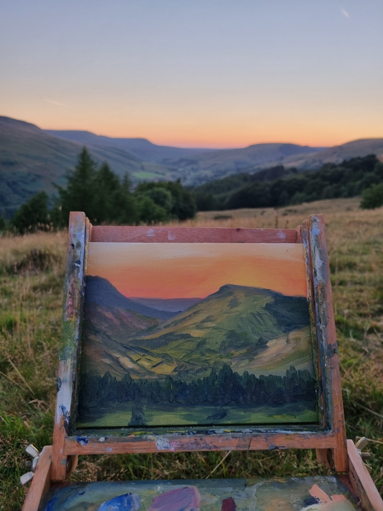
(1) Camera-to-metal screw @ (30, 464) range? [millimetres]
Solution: roughly 479 millimeters
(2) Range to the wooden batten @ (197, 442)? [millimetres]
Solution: roughly 468 millimeters
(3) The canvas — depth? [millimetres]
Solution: roughly 518 millimeters
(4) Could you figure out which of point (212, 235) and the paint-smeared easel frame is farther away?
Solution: point (212, 235)
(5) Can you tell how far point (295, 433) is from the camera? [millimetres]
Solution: roughly 474 millimeters
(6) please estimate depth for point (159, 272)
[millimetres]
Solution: roughly 536 millimeters
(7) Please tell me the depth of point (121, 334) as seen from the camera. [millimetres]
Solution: roughly 511 millimeters
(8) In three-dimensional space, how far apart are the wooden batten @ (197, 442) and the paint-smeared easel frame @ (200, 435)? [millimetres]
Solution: roughly 8 millimeters
